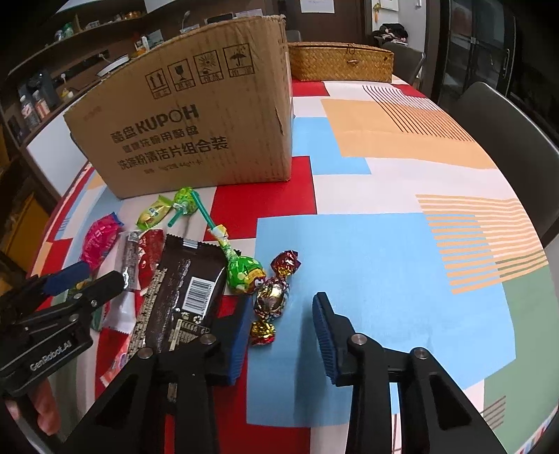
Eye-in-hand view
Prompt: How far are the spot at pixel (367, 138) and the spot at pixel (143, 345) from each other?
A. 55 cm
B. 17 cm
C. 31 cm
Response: C. 31 cm

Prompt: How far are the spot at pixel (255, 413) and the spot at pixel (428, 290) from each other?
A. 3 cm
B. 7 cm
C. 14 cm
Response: C. 14 cm

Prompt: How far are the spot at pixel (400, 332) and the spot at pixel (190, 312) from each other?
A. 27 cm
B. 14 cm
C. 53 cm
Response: B. 14 cm

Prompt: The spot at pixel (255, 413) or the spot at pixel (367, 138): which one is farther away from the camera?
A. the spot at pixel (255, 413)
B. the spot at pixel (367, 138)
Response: B. the spot at pixel (367, 138)

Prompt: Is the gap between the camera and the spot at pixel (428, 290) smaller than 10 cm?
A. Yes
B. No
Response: B. No

